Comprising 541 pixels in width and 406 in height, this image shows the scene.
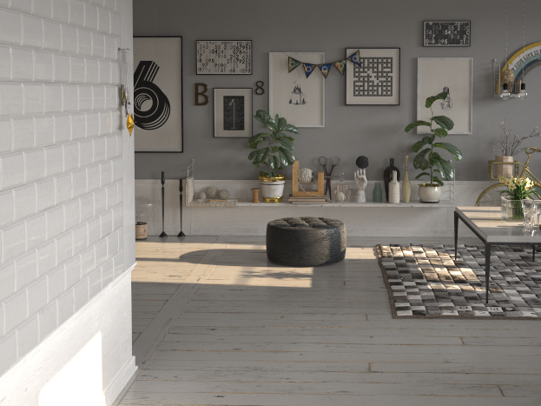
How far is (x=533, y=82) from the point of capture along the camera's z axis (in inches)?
309

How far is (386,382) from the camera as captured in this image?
162 inches

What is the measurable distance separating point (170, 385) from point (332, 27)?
4862 millimetres

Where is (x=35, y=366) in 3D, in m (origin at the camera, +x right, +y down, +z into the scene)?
(-0.87, 0.60, 2.96)

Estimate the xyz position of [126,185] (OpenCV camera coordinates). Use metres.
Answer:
(-0.75, -0.09, 4.06)

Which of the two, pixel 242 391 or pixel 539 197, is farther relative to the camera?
pixel 539 197

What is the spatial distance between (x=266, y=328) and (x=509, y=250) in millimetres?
3214

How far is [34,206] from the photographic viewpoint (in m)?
2.83

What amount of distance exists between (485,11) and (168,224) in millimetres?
4059

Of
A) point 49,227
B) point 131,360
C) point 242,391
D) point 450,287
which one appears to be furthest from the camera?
point 450,287

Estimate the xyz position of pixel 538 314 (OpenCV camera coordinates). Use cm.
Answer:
(183, 76, 523)

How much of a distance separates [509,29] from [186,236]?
13.3 ft

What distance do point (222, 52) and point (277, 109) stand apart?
0.84 metres

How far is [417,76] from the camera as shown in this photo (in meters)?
7.94

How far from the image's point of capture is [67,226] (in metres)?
3.19

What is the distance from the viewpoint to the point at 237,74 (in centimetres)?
807

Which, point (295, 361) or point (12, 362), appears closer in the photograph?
point (12, 362)

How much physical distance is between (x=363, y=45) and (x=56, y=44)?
5364 millimetres

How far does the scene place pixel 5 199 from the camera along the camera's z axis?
2.59 meters

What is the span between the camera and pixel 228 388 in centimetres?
407

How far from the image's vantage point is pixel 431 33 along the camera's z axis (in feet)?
25.8

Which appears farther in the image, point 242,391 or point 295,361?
point 295,361

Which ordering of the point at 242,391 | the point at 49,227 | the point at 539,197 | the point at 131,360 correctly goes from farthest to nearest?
the point at 539,197, the point at 131,360, the point at 242,391, the point at 49,227
